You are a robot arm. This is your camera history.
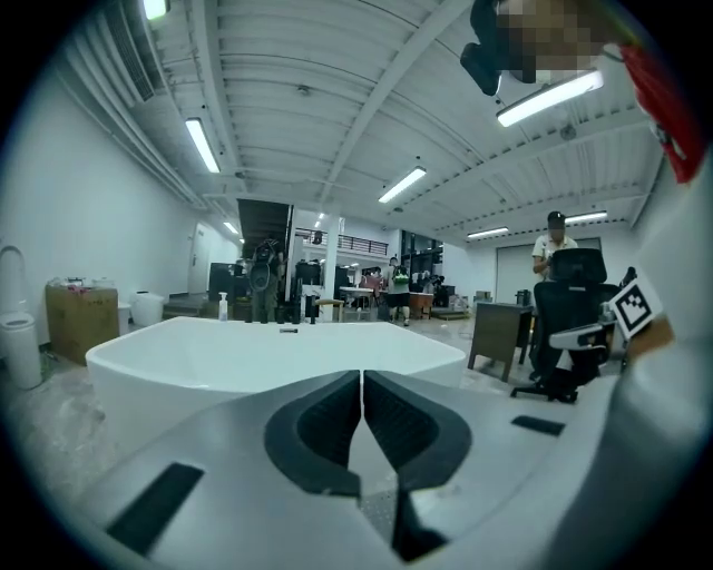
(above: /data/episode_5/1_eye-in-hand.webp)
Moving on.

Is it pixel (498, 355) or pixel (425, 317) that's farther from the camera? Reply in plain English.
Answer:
Farther: pixel (425, 317)
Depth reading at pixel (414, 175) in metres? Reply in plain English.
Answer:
Approximately 2.21 m.
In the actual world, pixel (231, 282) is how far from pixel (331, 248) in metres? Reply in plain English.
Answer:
Around 2.29 m.
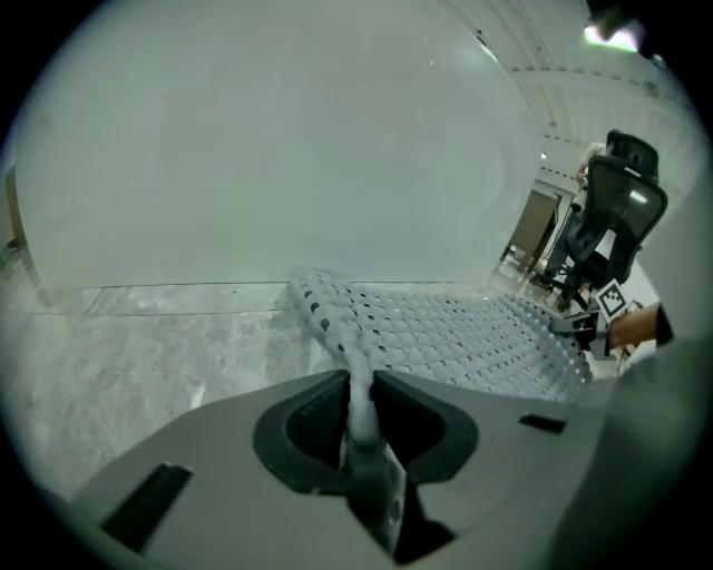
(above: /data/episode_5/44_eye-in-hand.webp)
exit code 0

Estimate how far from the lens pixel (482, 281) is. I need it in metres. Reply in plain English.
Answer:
Estimated at 0.54 m.
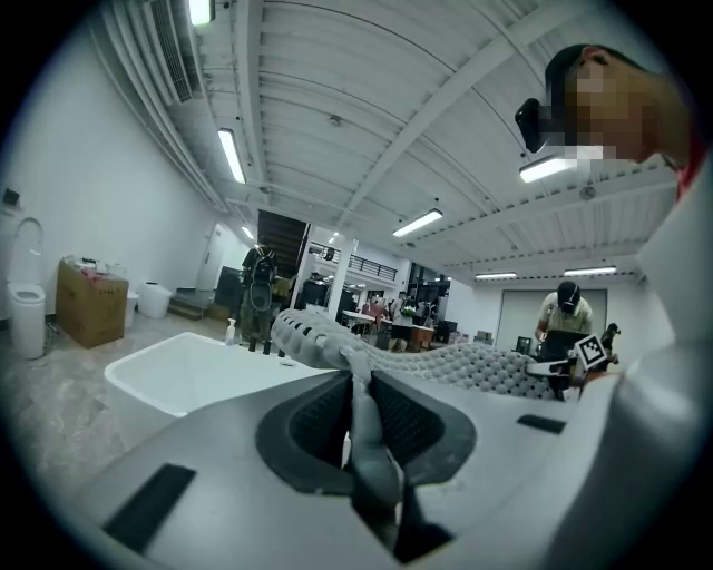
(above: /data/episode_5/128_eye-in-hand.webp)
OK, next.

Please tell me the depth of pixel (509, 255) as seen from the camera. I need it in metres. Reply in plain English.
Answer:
Pixel (509, 255) sits about 3.27 m away.
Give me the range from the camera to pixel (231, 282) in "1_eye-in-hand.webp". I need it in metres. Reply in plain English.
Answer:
About 3.01 m.
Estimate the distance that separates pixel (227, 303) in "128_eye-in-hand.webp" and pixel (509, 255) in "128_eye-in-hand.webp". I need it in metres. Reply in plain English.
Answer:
They're about 6.55 m apart.
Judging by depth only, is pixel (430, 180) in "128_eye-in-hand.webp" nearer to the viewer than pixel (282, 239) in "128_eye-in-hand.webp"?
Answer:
yes
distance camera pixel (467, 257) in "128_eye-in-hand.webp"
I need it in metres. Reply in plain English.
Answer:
4.16 m from the camera.
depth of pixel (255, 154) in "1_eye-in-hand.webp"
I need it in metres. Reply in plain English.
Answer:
Roughly 2.12 m from the viewpoint.
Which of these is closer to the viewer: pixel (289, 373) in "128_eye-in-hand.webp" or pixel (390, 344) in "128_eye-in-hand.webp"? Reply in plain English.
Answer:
Pixel (289, 373) in "128_eye-in-hand.webp", I think.
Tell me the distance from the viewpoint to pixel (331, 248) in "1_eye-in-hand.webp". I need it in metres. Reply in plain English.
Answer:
It's about 3.74 m away.
